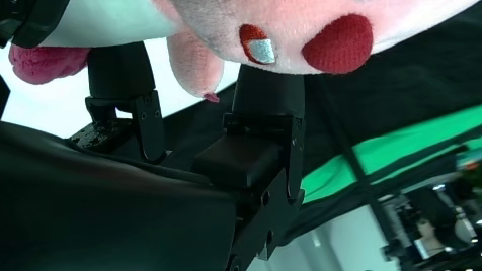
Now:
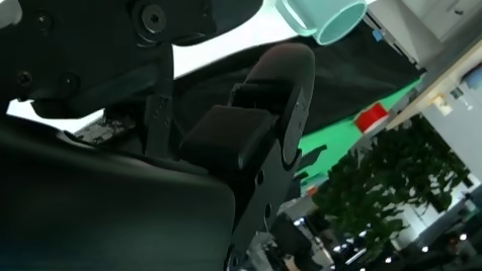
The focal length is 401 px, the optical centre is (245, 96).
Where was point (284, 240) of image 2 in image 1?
[424, 209]
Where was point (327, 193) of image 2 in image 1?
[478, 162]
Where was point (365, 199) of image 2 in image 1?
out of view
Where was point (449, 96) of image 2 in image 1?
out of view
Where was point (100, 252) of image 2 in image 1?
on the gripper
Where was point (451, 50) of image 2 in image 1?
out of view
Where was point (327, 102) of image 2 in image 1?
out of view
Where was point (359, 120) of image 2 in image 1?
out of view
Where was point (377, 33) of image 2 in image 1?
out of view
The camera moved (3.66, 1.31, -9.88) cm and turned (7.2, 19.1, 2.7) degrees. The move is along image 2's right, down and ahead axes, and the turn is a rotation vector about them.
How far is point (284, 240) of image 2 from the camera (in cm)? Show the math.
Same point in image 1: (424, 209)
Lens distortion: small
With the camera's turn undone = (424, 209) rotated by (-7.2, -19.1, -2.7) degrees = (290, 248)
Disparity in y = 248 − 240 = 8 px, too small to triangulate
Depth ≈ 300.8 cm
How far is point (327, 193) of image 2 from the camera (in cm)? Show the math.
Same point in image 1: (478, 162)
Lens distortion: small
With the camera's turn undone = (478, 162) rotated by (-7.2, -19.1, -2.7) degrees = (330, 197)
Disparity in y = 197 − 193 = 4 px, too small to triangulate
Depth ≈ 384.4 cm
